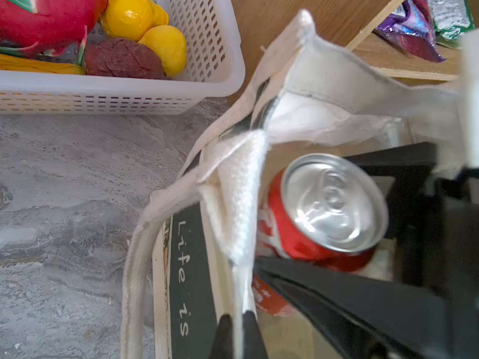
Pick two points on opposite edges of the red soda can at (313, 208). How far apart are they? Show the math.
Physical size ~ 6.3 cm
Edges: (265, 200), (388, 222)
Apparent size = sqrt((388 - 265)**2 + (222 - 200)**2) = 125 px
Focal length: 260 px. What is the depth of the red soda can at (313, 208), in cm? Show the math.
Distance from the camera = focal length * physical size / apparent size = 260 * 6.3 / 125 = 13.1 cm
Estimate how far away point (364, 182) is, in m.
0.137
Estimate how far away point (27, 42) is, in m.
0.249
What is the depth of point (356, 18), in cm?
19.9
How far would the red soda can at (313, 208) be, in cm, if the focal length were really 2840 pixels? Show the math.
Distance from the camera = focal length * physical size / apparent size = 2840 * 6.3 / 125 = 143.1 cm
